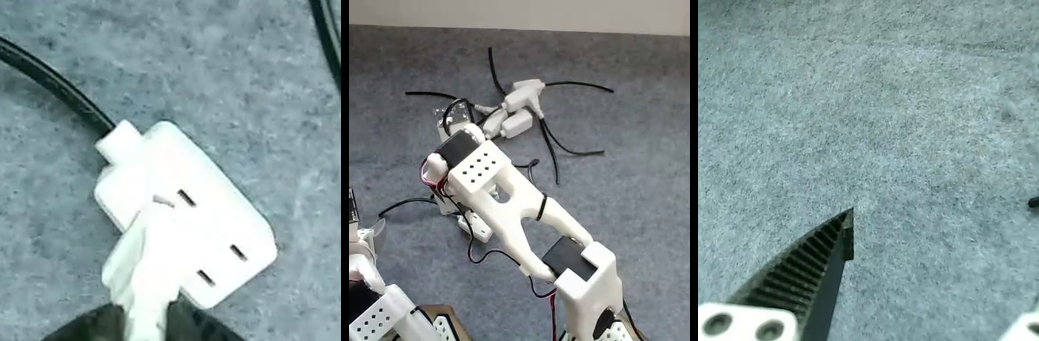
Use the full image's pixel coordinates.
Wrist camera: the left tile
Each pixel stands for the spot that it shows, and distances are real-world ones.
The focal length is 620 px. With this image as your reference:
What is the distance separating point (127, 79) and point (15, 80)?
0.115 ft

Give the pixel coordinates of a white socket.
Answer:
(193, 205)

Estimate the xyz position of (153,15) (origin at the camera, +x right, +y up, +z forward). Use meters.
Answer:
(-0.005, 0.045, 0.186)

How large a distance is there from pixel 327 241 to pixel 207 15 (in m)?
0.082

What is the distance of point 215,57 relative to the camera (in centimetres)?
18.8

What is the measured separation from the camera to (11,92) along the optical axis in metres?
0.200

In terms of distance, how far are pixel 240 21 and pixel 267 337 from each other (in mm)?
110

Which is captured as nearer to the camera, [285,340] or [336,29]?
[336,29]

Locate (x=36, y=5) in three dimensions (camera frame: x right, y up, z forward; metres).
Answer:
(-0.039, 0.048, 0.190)

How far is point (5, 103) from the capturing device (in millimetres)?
202

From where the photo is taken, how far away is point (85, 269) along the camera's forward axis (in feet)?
0.710

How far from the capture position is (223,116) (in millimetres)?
193

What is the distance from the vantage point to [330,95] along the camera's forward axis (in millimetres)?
187

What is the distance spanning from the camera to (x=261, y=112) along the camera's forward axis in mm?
192

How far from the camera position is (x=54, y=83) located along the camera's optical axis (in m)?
0.179

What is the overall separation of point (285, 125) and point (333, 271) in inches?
2.12
